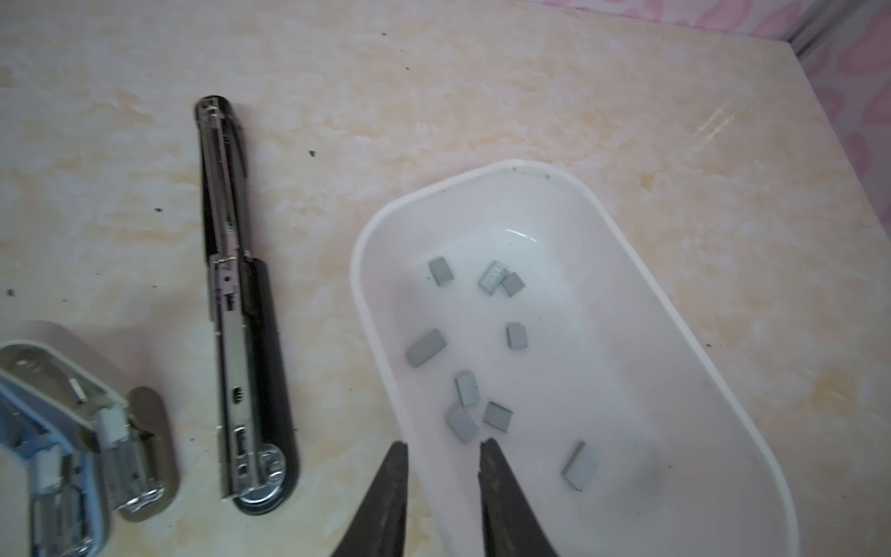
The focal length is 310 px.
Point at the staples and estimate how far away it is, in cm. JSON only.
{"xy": [516, 335], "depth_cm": 22.8}
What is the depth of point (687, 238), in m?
0.280
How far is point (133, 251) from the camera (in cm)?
23.2
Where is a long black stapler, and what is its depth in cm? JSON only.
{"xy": [242, 338], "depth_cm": 19.1}
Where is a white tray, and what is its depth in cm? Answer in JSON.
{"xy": [481, 193], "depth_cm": 21.6}
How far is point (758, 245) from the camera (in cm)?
28.5
